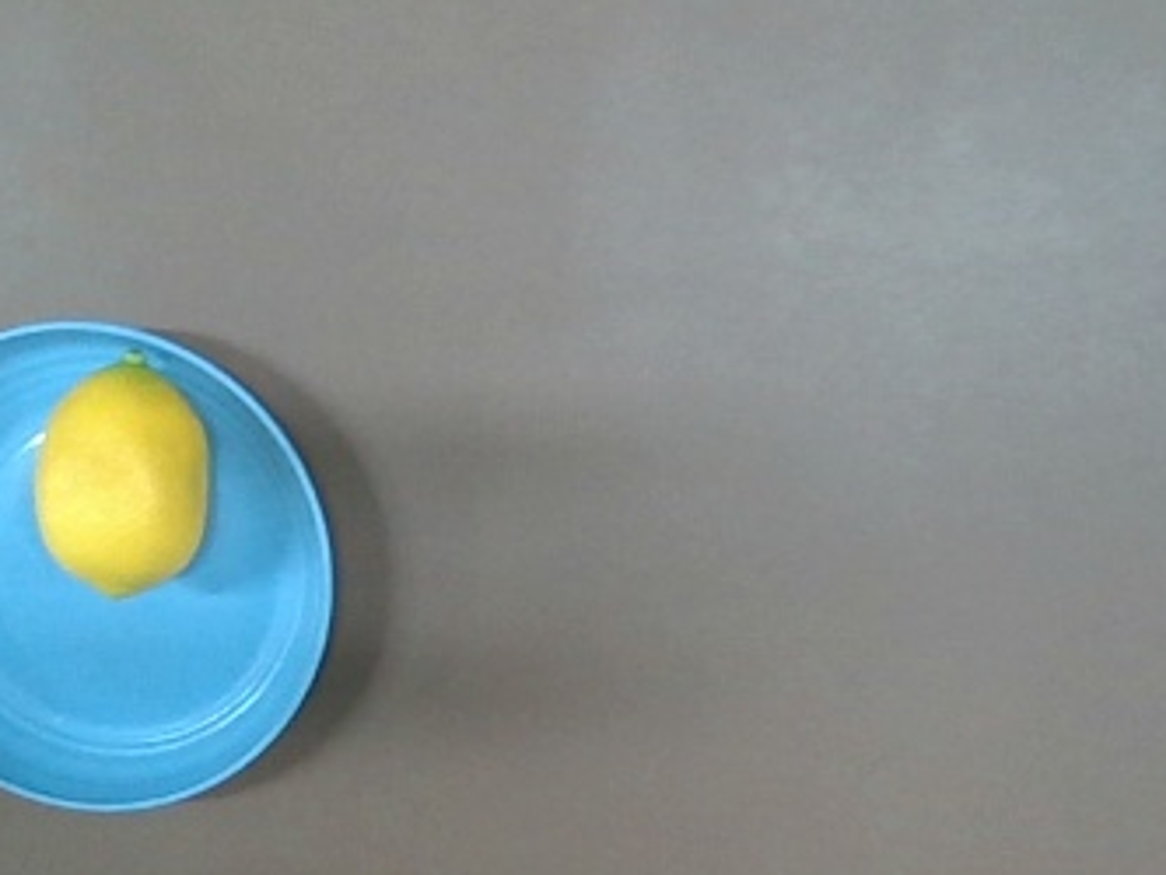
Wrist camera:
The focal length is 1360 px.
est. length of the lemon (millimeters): 88
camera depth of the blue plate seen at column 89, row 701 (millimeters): 561
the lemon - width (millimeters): 60
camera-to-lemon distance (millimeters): 492
